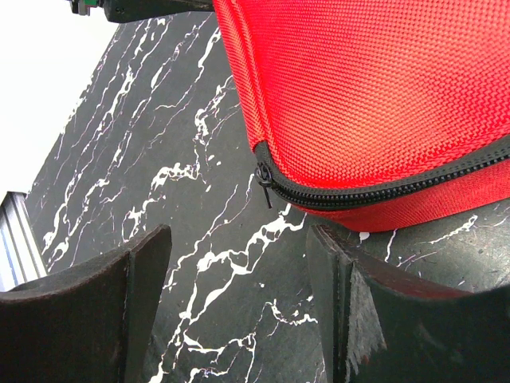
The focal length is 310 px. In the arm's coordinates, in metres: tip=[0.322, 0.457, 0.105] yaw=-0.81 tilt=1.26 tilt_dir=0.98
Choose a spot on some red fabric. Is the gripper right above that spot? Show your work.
Red fabric: pixel (408, 211)
Going straight down, the gripper lands at: (309, 249)
Error right in the picture: about 0.070 m
Error up in the picture: about 0.007 m
Picture right, in the arm's axes = (cos(yaw), sin(yaw)) = (cos(-0.81), sin(-0.81)) = (0.689, -0.724)
Picture up, in the arm's axes = (-sin(yaw), cos(yaw)) = (0.724, 0.689)
Move = error right * picture right + error up * picture up = 0.070 * (0.689, -0.724) + 0.007 * (0.724, 0.689) = (0.053, -0.046) m
New position = tip + move = (0.322, 0.457) + (0.053, -0.046) = (0.375, 0.411) m
Length of the move = sqrt(0.053^2 + (-0.046)^2) = 0.070 m
Lined up (within 0.02 m)? 0.070 >= 0.02, so no
